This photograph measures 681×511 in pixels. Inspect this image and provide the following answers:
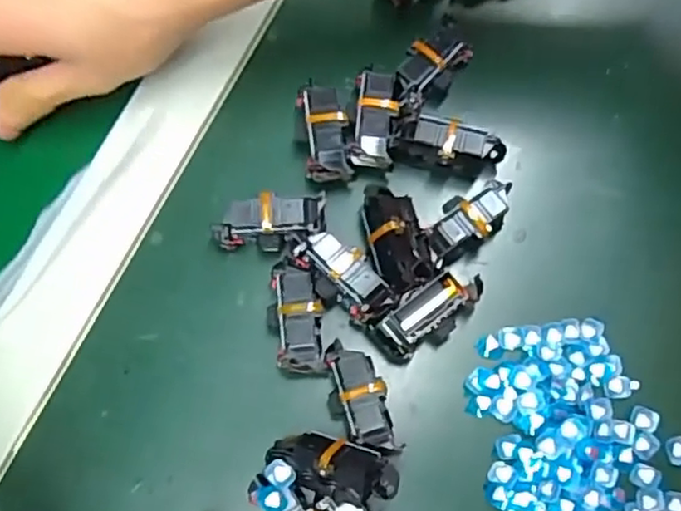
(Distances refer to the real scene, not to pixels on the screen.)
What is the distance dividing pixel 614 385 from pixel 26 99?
31.5 cm

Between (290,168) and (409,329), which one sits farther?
(290,168)

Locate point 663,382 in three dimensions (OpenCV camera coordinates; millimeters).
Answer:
(156, 62, 304)

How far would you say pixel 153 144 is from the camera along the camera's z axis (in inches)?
13.41

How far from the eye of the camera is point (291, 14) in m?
0.363

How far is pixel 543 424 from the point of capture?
0.285 m

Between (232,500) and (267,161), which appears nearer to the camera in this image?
(232,500)

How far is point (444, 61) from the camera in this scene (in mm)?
338

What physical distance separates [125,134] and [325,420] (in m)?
0.174

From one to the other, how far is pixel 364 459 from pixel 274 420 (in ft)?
0.192

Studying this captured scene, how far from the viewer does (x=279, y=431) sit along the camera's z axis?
30.0cm

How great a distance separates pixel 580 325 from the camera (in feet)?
1.007

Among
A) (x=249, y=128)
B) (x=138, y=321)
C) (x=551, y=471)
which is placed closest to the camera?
(x=551, y=471)

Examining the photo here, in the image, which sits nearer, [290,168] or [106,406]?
[106,406]

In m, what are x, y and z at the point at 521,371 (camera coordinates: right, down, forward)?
(0.084, 0.054, 0.295)

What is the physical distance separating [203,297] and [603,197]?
20.7cm

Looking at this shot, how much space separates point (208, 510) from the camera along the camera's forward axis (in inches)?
11.17

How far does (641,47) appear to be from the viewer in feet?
1.187

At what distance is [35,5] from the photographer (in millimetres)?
298

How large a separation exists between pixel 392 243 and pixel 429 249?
2.0 cm

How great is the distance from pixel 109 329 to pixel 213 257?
0.060m

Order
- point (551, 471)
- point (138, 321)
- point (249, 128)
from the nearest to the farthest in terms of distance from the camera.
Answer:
point (551, 471)
point (138, 321)
point (249, 128)

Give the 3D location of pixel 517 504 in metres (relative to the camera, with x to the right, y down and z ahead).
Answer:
(0.080, 0.112, 0.277)
